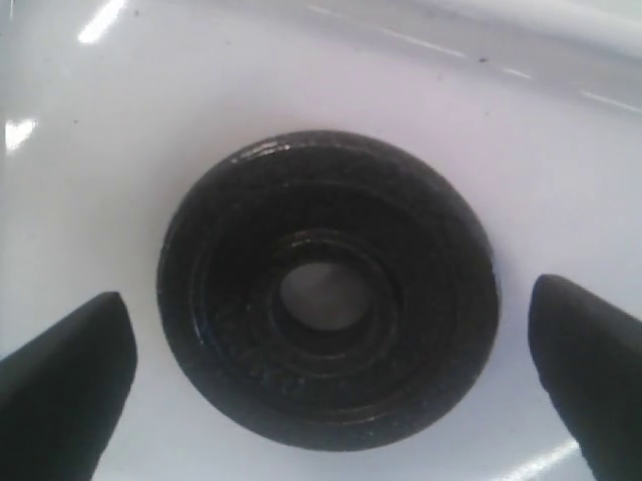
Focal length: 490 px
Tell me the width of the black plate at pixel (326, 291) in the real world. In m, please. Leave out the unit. 0.088
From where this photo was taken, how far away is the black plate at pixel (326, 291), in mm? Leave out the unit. 138
